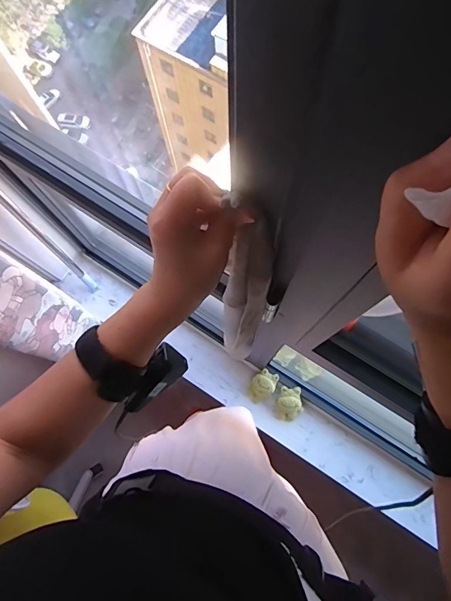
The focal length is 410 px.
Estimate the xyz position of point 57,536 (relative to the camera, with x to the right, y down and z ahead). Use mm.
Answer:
(-163, 228, 396)

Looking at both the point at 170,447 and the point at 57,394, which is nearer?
the point at 57,394

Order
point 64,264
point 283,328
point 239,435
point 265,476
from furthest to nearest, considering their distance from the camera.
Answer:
point 64,264 → point 283,328 → point 239,435 → point 265,476

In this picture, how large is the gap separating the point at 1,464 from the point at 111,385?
95mm

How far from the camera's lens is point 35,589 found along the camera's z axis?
380 mm

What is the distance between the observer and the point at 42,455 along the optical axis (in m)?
0.338

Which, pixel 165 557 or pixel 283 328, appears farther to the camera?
pixel 283 328

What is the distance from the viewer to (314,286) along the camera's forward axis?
3.576 ft

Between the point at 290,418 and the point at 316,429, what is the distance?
0.085 m

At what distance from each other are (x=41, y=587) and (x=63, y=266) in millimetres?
1093

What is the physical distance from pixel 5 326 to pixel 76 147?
502 mm

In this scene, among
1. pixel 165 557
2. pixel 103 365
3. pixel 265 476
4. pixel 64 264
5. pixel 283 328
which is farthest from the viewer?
pixel 64 264

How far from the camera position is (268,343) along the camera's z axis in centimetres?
116.7

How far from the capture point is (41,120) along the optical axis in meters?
0.898

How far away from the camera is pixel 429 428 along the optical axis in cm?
22.0

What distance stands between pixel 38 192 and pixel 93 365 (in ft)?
2.979

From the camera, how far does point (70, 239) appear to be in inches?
50.80

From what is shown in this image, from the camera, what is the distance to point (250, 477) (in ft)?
1.505

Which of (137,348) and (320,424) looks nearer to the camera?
(137,348)

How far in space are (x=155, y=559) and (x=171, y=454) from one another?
0.102 meters

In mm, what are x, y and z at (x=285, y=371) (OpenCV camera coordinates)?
(180, 214, 1235)

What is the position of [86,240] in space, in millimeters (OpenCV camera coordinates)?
(-455, -194, 1334)

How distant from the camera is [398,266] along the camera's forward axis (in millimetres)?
165
